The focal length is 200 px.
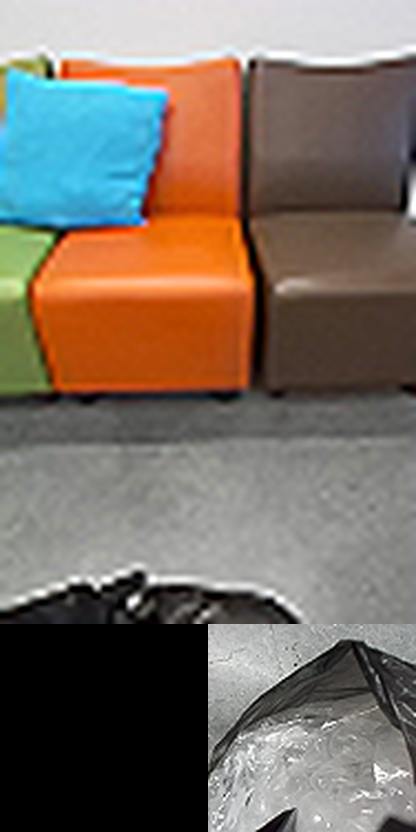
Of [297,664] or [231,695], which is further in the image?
[297,664]

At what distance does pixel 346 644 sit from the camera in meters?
0.11

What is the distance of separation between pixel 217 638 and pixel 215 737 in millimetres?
108

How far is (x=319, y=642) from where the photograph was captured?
0.27m

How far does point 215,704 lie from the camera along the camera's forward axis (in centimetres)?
22.1

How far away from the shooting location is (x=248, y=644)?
0.24 meters

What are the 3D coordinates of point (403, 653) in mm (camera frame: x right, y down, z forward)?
(158, -127, 334)

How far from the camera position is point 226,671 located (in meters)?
0.23

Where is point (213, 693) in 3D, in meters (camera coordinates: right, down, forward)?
(-0.104, -0.037, 0.221)

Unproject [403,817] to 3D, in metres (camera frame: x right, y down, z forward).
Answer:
(0.051, 0.050, 0.108)

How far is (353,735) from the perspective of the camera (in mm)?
147

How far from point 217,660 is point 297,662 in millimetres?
90

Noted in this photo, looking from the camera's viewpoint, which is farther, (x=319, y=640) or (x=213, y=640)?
(x=319, y=640)

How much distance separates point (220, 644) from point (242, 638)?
2.5 cm

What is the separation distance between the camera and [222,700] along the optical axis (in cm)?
22.3

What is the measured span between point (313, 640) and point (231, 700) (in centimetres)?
13.0

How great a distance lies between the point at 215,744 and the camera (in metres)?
0.22

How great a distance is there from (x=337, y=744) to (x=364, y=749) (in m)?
0.02

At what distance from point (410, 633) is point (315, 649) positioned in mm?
195

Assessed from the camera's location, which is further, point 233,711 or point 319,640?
point 319,640

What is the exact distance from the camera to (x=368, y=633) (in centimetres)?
30.6
